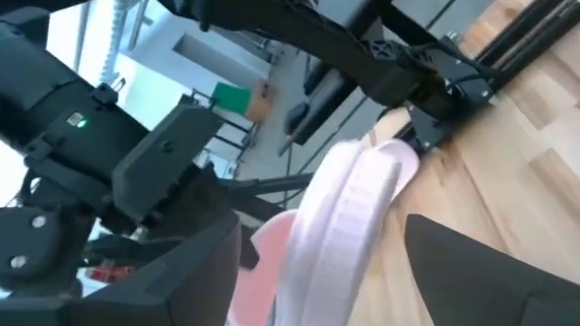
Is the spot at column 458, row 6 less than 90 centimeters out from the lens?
no

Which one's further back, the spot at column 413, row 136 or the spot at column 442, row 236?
Looking at the spot at column 413, row 136 and the spot at column 442, row 236, the one further back is the spot at column 413, row 136.

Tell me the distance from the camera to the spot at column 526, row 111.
The spot at column 526, row 111 has a depth from the camera of 40.6 centimeters.

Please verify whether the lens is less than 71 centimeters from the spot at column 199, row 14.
yes

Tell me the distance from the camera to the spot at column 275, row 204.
The spot at column 275, row 204 sits 67.1 centimeters from the camera.

